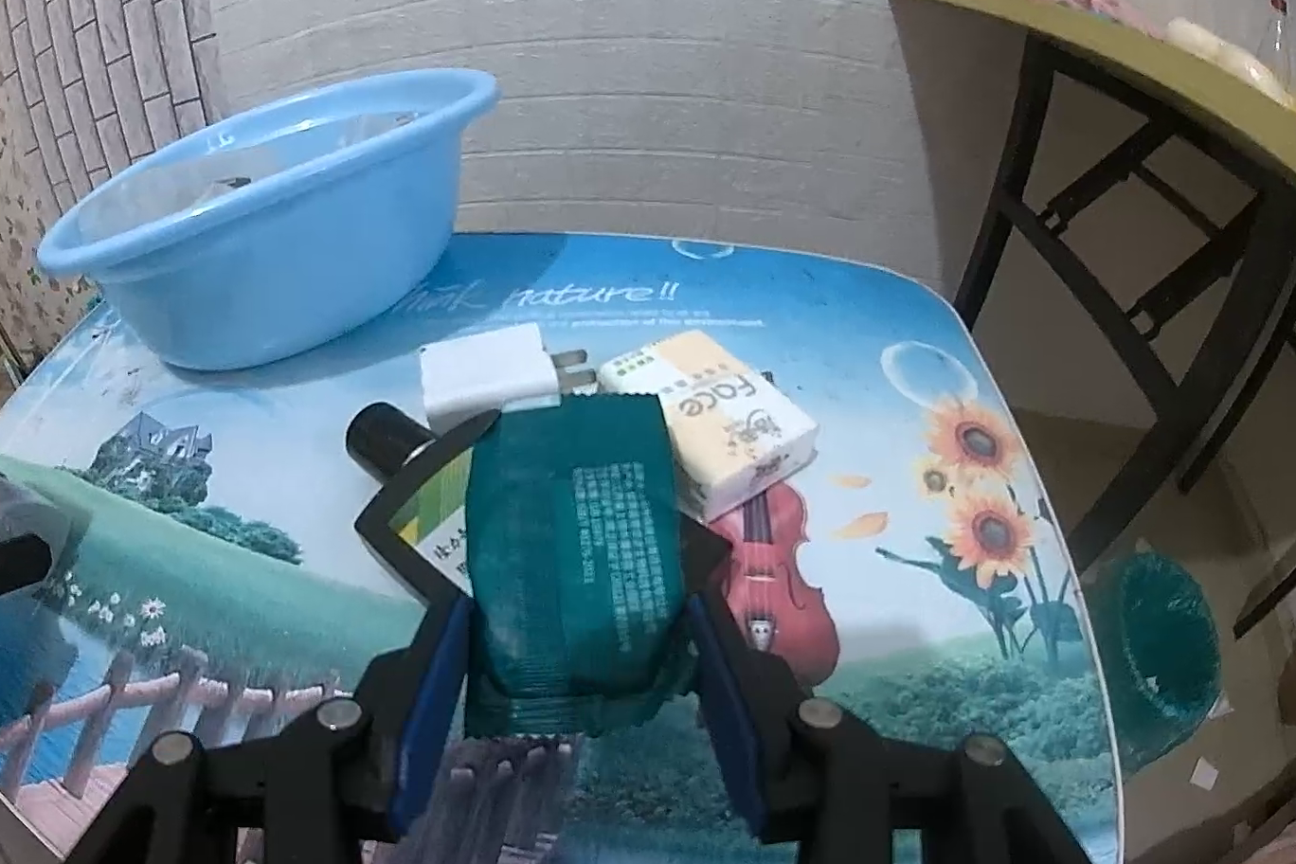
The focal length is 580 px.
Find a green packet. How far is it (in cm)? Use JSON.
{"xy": [576, 579], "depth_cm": 11.5}
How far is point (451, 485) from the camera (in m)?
0.157
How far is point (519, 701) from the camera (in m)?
0.108
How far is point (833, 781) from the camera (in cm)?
6.1
